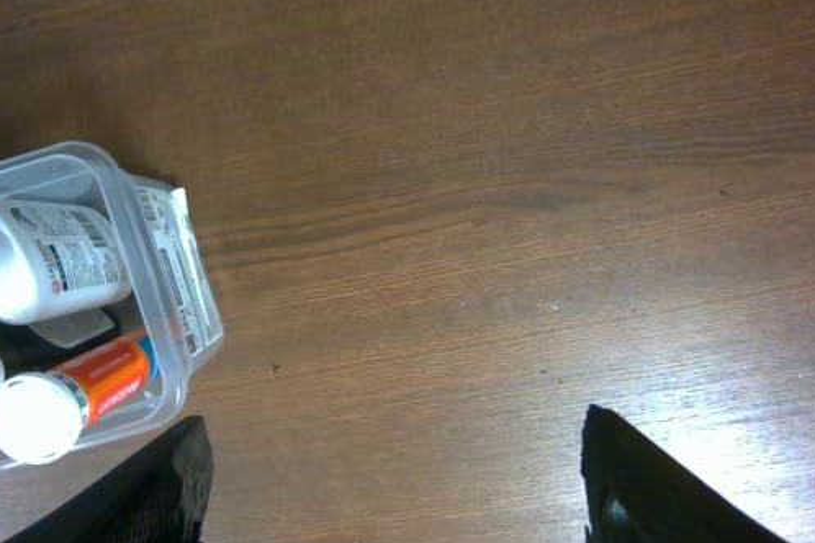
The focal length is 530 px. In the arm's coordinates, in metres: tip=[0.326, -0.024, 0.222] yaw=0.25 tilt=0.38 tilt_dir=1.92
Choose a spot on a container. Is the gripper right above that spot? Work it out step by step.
Container: at (69, 172)
Going straight down, the gripper lands at: (392, 288)
Gap right in the image ≈ -0.143 m
Gap up in the image ≈ 0.061 m
Image right, in the arm's axes = (cos(yaw), sin(yaw)) = (cos(0.25), sin(0.25)) = (0.969, 0.247)
Image up, in the arm's axes = (-sin(yaw), cos(yaw)) = (-0.247, 0.969)
Move = gap right × image right + gap up × image up = -0.143 × (0.969, 0.247) + 0.061 × (-0.247, 0.969) = (-0.154, 0.024) m
Target = tip + move = (0.326, -0.024) + (-0.154, 0.024) = (0.172, 0.000) m
Distance to move = √((-0.154)² + 0.024²) = 0.156 m
Lined up (within 0.02 m)? 0.156 ≥ 0.02, so no
